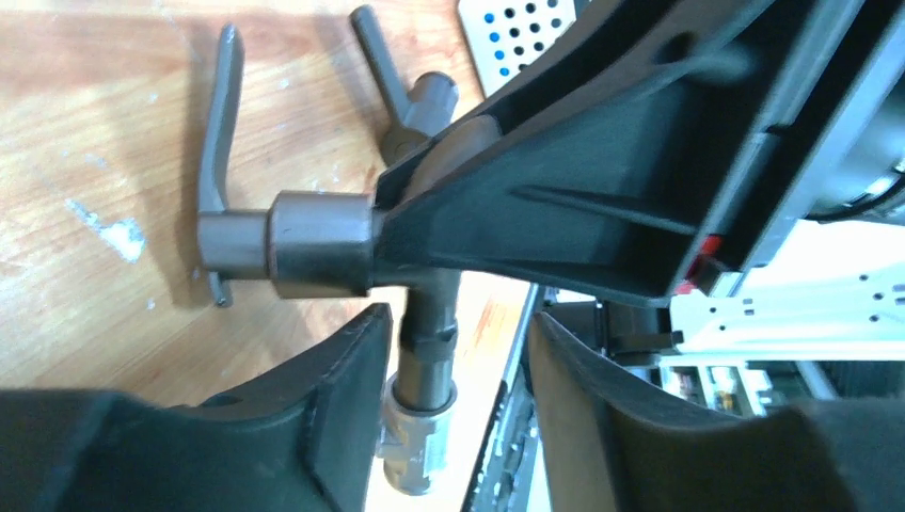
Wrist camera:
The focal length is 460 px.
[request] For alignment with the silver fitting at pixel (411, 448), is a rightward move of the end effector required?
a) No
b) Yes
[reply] a) No
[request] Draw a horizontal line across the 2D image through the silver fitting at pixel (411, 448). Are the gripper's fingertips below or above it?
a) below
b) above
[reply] b) above
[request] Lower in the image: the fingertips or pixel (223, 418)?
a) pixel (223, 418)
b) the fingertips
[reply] a) pixel (223, 418)
